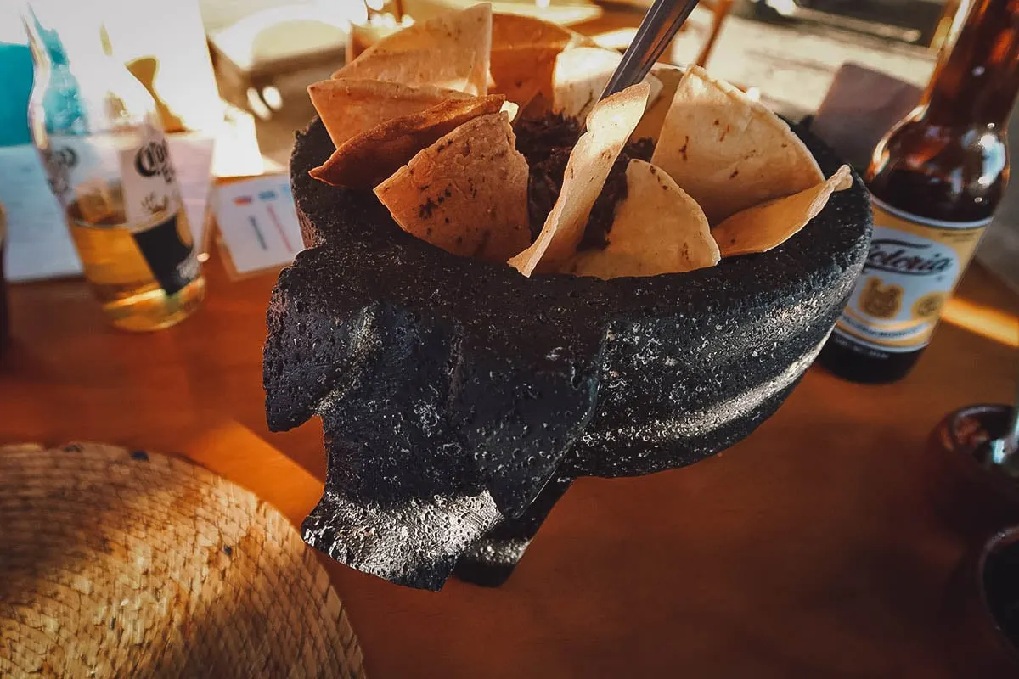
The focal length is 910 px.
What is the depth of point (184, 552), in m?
0.377
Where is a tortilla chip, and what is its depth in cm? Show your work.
Position in the image: (585, 180)
Edges: (530, 274), (640, 82)
Size in the image = √((640 − 530)² + (274 − 82)²) = 221 px
Real size ≈ 6.9 cm
Distance = focal length × real size ÷ size in the image = 910 × 6.9 ÷ 221 = 28.4 cm
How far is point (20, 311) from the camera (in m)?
0.516
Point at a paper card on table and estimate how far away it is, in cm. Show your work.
Position in the image: (258, 223)
Edges: (250, 179), (266, 268)
Size in the image = √((266 − 250)² + (268 − 179)²) = 90 px
Real size ≈ 5.9 cm
Distance = focal length × real size ÷ size in the image = 910 × 5.9 ÷ 90 = 59.7 cm
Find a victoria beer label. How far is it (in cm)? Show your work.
Position in the image: (906, 278)
Edges: (865, 345), (942, 221)
Size in the image = √((942 − 865)² + (345 − 221)²) = 146 px
Real size ≈ 7.2 cm
Distance = focal length × real size ÷ size in the image = 910 × 7.2 ÷ 146 = 44.9 cm
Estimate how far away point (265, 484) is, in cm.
42.2
